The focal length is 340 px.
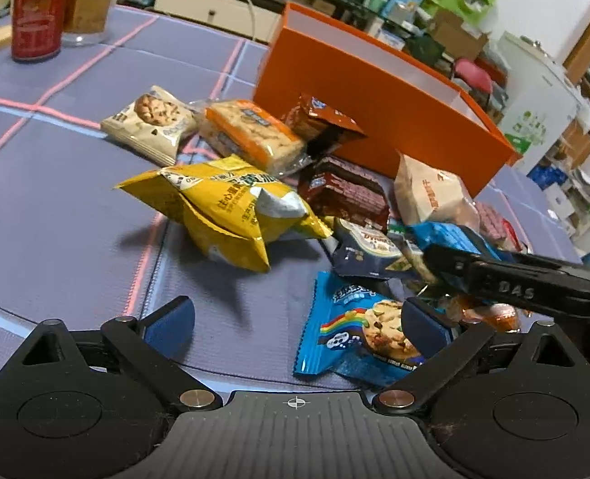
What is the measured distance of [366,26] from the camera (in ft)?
4.61

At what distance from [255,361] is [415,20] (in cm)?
206.4

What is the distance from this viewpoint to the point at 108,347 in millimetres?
84

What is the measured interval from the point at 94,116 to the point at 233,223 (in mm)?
191

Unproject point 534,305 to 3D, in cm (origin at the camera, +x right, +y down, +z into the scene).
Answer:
(13.5, 3.9, 15.4)

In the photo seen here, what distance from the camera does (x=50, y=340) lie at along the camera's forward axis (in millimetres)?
76

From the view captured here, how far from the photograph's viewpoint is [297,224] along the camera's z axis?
0.668ft

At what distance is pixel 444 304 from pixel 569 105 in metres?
2.29

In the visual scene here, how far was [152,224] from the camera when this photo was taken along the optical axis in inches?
7.80

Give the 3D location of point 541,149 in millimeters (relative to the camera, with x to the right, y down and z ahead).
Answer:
(1670, -583, 1786)

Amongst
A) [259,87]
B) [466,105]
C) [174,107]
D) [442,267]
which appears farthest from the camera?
[466,105]

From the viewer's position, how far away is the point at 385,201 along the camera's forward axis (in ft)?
0.86

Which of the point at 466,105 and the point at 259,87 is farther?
the point at 466,105

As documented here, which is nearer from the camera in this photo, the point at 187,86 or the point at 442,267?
the point at 442,267

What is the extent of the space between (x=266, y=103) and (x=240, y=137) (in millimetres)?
70

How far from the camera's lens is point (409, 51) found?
140.6 cm

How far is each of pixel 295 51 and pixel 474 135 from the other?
0.659 feet

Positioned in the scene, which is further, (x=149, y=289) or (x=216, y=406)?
(x=149, y=289)

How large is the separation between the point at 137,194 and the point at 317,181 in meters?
0.14

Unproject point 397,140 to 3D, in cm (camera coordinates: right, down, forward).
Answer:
(10.2, -9.8, 31.6)

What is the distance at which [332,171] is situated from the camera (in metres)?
0.26

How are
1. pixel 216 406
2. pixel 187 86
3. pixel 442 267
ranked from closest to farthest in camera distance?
pixel 216 406, pixel 442 267, pixel 187 86

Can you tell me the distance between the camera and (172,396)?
6.4cm
